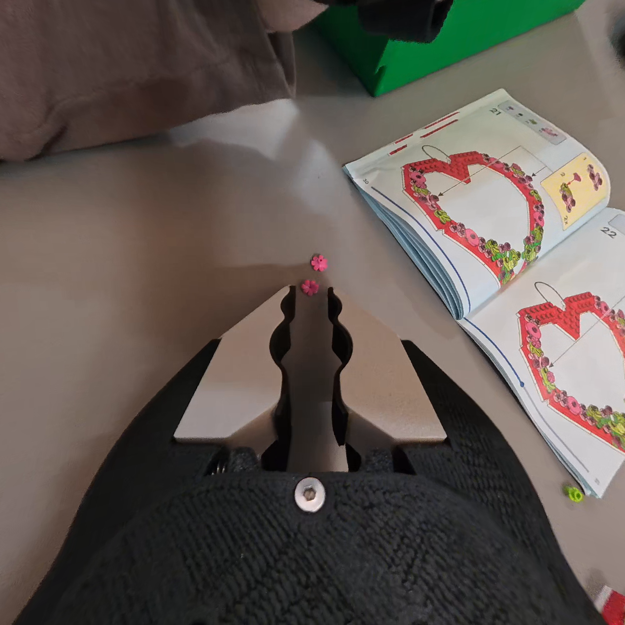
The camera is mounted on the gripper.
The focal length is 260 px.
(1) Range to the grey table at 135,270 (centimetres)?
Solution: about 14.5 cm
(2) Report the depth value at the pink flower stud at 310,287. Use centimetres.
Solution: about 15.7 cm
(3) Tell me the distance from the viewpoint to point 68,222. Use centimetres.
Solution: about 14.5 cm
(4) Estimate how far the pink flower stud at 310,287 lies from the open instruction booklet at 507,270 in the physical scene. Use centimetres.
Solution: about 12.7 cm
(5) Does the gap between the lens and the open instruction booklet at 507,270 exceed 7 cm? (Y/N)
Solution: Y
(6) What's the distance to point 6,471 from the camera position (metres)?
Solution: about 0.118 m
